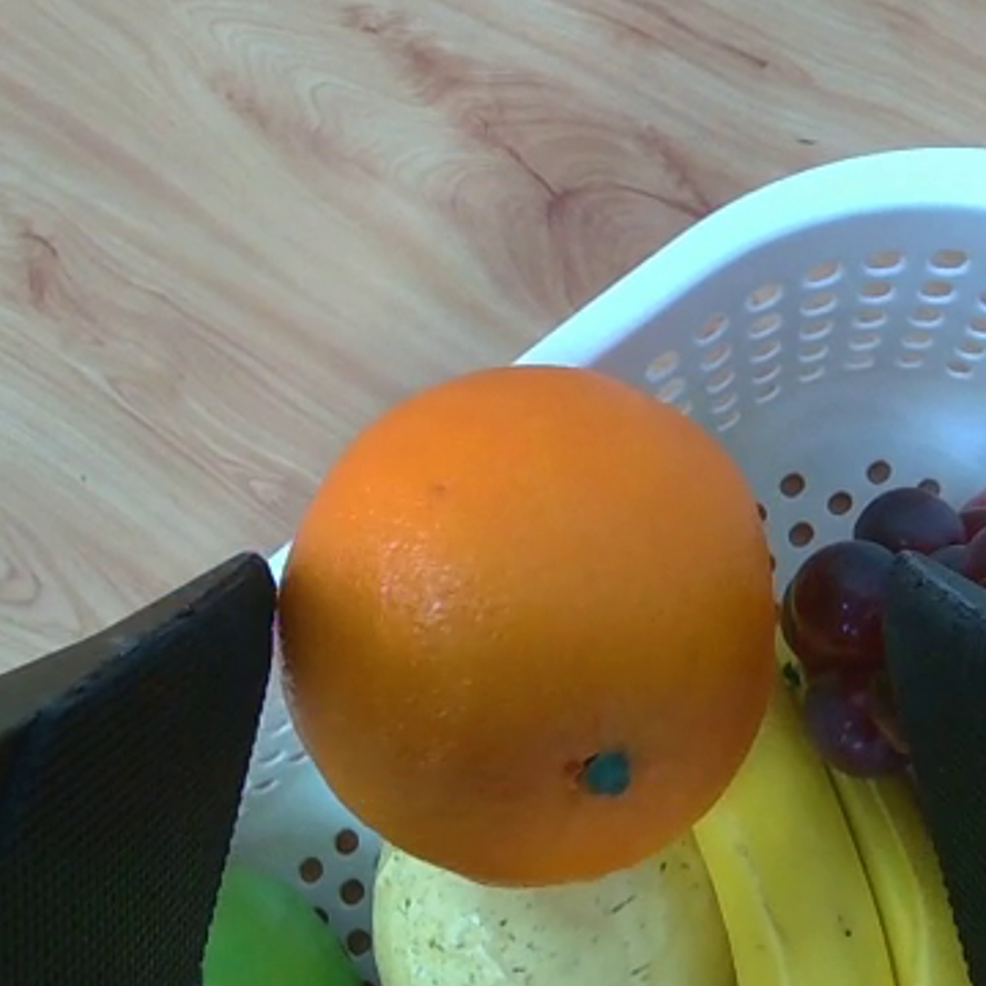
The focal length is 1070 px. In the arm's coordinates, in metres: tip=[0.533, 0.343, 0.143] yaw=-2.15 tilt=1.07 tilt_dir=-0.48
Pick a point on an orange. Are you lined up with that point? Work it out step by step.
Orange: at (529, 603)
Spot straight below the gripper: (579, 594)
Gap right in the image ~ -0.002 m
Gap up in the image ~ -0.002 m
Image right, in the arm's axes = (cos(yaw), sin(yaw)) = (cos(-2.15), sin(-2.15)) = (-0.547, -0.837)
Image up, in the arm's axes = (-sin(yaw), cos(yaw)) = (0.837, -0.547)
Move = gap right * image right + gap up * image up = -0.002 * (-0.547, -0.837) + (-0.002) * (0.837, -0.547) = (-0.001, 0.003) m
New position = tip + move = (0.533, 0.343) + (-0.001, 0.003) = (0.532, 0.346) m
Distance to move = sqrt((-0.001)**2 + 0.003**2) = 0.003 m
Lined up (within 0.02 m)? 0.003 < 0.02, so yes
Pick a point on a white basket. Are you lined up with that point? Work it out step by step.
White basket: at (869, 319)
Spot straight below the gripper: (579, 594)
Gap right in the image ~ 0.048 m
Gap up in the image ~ 0.061 m
Image right, in the arm's axes = (cos(yaw), sin(yaw)) = (cos(-2.15), sin(-2.15)) = (-0.547, -0.837)
Image up, in the arm's axes = (-sin(yaw), cos(yaw)) = (0.837, -0.547)
Move = gap right * image right + gap up * image up = 0.048 * (-0.547, -0.837) + 0.061 * (0.837, -0.547) = (0.025, -0.074) m
New position = tip + move = (0.533, 0.343) + (0.025, -0.074) = (0.558, 0.269) m
Distance to move = sqrt(0.025**2 + (-0.074)**2) = 0.078 m
Lined up (within 0.02 m)? 0.078 >= 0.02, so no
